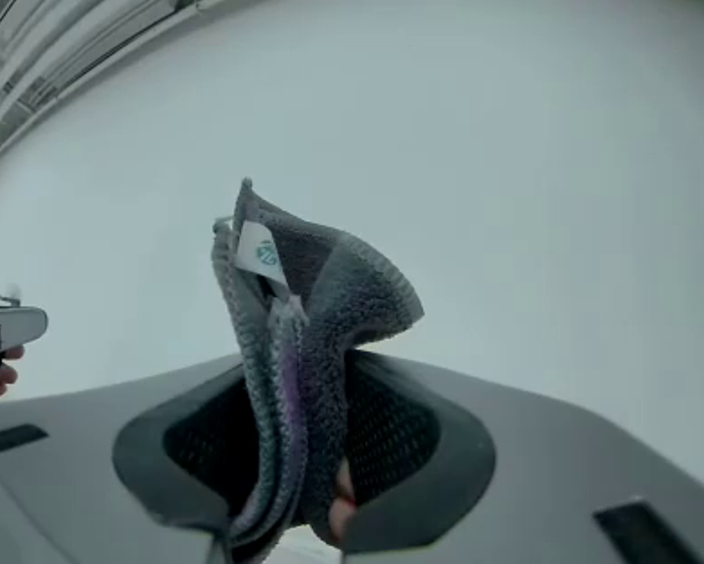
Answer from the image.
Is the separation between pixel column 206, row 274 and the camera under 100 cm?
yes
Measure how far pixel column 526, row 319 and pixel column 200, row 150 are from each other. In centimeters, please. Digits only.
95.9
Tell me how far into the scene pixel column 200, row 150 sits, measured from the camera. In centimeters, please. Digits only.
69.0
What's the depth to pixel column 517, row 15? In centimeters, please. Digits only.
58.6
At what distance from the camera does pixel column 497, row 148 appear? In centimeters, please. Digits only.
55.9
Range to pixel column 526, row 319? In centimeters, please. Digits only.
51.4
